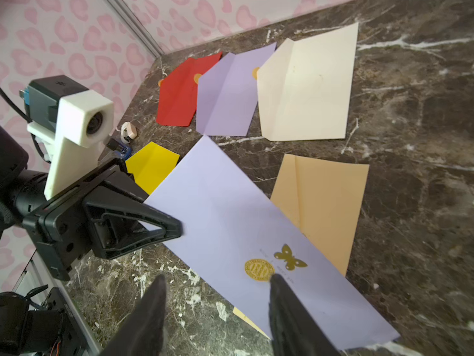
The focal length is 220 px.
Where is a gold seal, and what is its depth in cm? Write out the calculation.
Location: (260, 269)
Edges: (245, 270), (274, 270)
Size in pixels = 274 - 245 = 29 px
Actual size ~ 2.5 cm
Distance = focal length * actual size / size in pixels = 220 * 2.5 / 29 = 19.0 cm
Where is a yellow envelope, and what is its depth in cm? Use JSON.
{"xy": [317, 193], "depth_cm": 28.7}
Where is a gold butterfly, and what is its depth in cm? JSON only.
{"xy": [285, 256], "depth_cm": 16.9}
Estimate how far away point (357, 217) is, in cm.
25.1
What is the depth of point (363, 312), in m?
0.17
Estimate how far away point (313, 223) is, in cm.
27.4
